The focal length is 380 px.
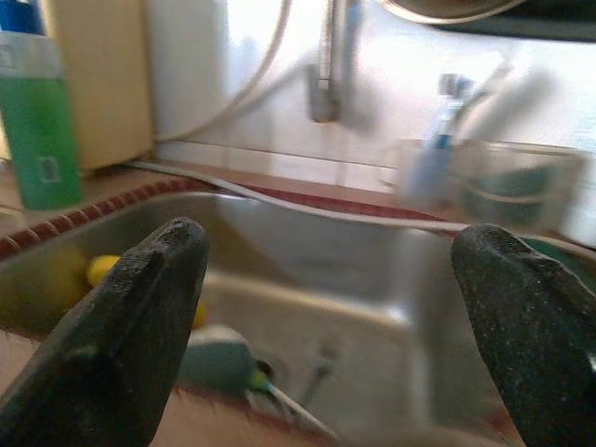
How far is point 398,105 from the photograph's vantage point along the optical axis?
48.7 cm

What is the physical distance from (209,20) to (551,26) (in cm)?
41.9

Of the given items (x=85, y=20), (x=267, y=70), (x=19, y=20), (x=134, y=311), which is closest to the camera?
(x=134, y=311)

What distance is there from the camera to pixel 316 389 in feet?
1.296

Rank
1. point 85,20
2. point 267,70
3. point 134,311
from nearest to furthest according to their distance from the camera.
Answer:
point 134,311
point 85,20
point 267,70

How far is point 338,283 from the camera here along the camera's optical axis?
498mm

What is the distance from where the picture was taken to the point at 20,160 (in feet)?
1.229

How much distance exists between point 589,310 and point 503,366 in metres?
0.022

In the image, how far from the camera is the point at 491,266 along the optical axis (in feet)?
0.269

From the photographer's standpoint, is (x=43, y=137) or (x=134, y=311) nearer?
(x=134, y=311)

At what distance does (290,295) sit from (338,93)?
0.280 m

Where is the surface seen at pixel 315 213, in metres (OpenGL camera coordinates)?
(0.022, 0.006, -0.464)

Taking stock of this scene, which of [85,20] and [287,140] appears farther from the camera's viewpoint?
[287,140]

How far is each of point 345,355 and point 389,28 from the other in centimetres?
39.8

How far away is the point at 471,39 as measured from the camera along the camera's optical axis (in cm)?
43.9

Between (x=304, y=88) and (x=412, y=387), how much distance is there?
1.287ft

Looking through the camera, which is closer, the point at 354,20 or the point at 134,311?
the point at 134,311

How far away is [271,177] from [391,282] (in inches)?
9.09

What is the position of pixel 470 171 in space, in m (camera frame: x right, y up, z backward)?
(0.184, 0.049, -0.397)

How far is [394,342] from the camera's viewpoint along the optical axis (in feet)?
1.488

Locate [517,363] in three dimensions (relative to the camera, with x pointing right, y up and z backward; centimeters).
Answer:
(4.3, -2.8, -7.2)

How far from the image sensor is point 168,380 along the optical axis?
76 mm

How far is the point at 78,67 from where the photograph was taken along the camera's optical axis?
433mm
